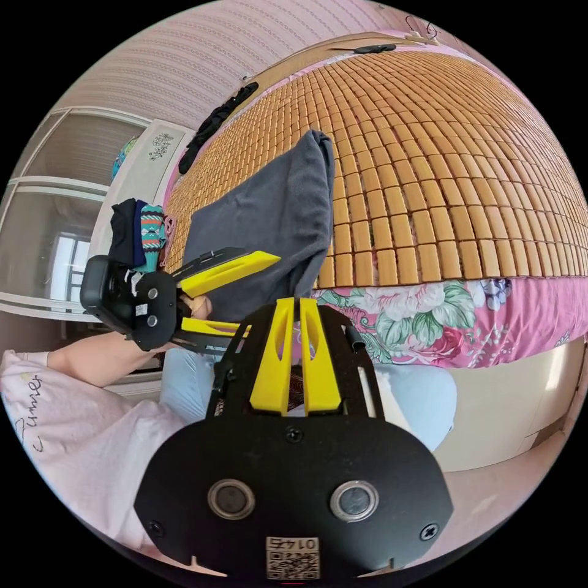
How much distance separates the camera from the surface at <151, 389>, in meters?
1.792 meters
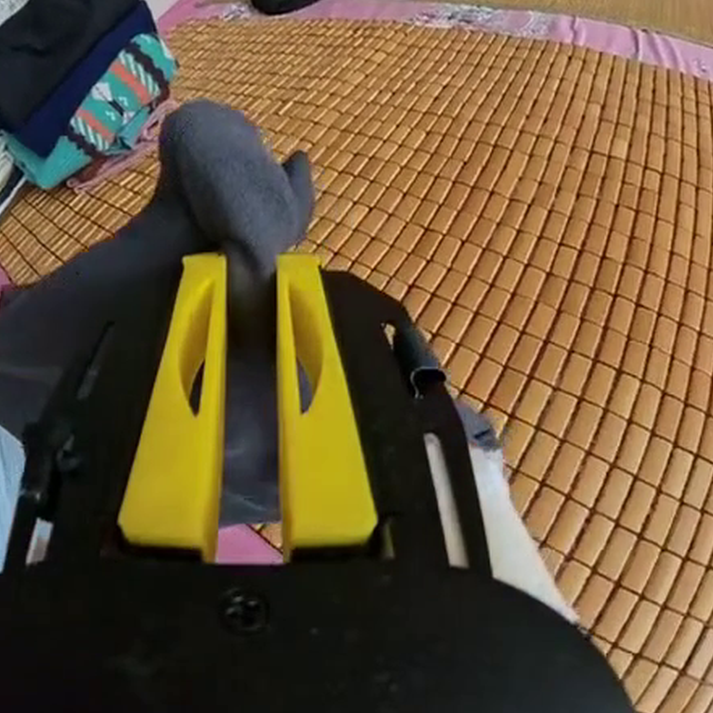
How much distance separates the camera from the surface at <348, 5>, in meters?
0.869 meters
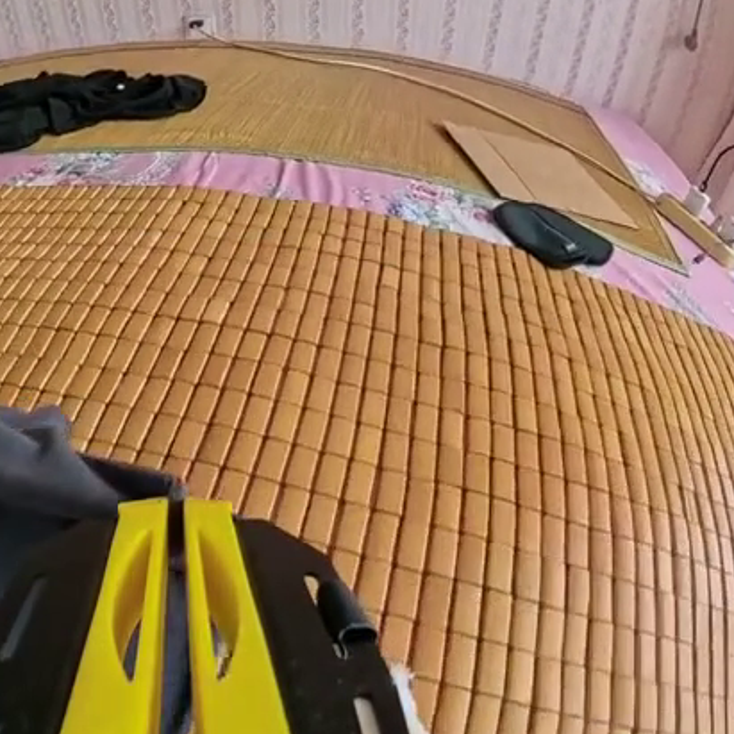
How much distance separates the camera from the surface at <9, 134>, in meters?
0.795 meters
